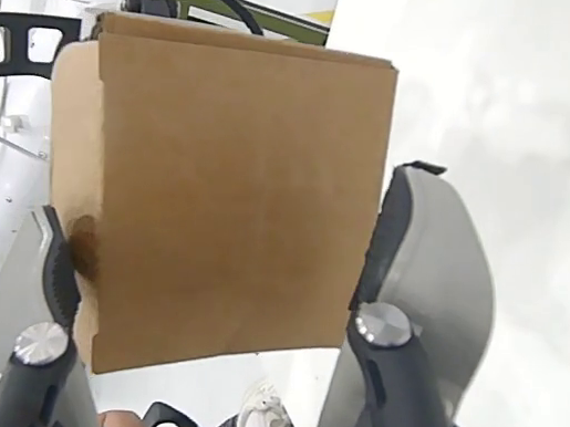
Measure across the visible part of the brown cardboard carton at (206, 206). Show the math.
Actual size ≈ 8.3 cm
Edge pixels: (187, 359), (230, 31)
Size in pixels = sqrt((230 - 187)^2 + (359 - 31)^2) = 331 px
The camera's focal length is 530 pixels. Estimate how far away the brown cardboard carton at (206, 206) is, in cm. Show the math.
Depth = focal length * actual size / size in pixels = 530 * 8.3 / 331 = 13.3 cm
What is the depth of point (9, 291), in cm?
10.7
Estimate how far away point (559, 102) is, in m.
0.302
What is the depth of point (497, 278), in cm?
32.3
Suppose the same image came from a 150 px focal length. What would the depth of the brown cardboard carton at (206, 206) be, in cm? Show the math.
Depth = focal length * actual size / size in pixels = 150 * 8.3 / 331 = 3.8 cm
